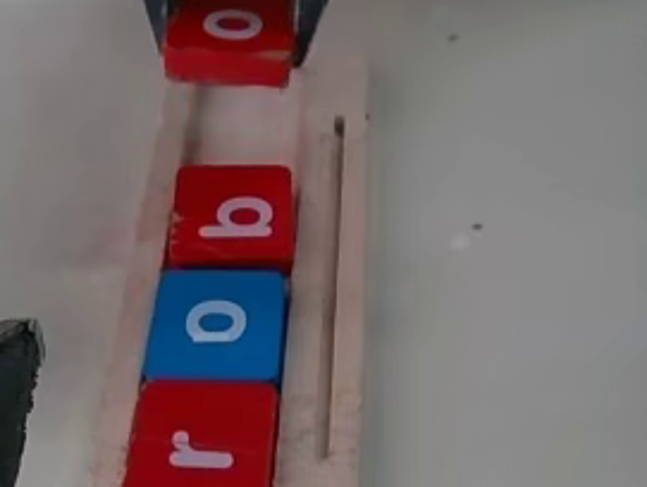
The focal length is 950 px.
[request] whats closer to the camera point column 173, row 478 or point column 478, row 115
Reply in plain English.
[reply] Of point column 173, row 478 and point column 478, row 115, the lower depth value goes to point column 173, row 478.
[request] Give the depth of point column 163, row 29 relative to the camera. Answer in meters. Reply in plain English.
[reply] Point column 163, row 29 sits 0.229m from the camera.
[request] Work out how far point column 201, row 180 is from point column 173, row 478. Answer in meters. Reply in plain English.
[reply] The segment joining point column 201, row 180 and point column 173, row 478 has a length of 0.080m.
